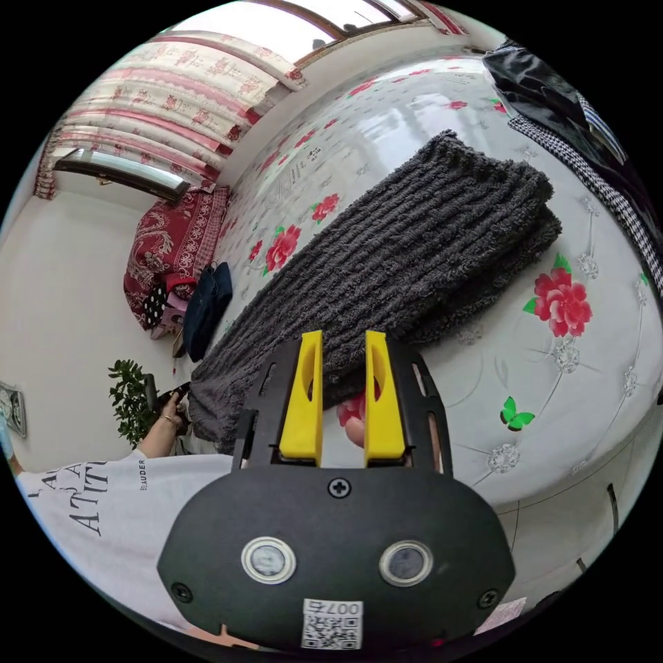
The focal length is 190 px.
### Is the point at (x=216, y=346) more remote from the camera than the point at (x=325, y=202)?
Yes.

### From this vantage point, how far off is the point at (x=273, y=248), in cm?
51.8 cm.

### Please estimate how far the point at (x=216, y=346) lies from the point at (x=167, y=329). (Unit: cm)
103.2 cm.

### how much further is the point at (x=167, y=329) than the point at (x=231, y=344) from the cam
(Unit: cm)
64.3 cm.

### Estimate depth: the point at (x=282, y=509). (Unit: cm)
4.0 cm.

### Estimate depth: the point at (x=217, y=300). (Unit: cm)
66.7 cm.

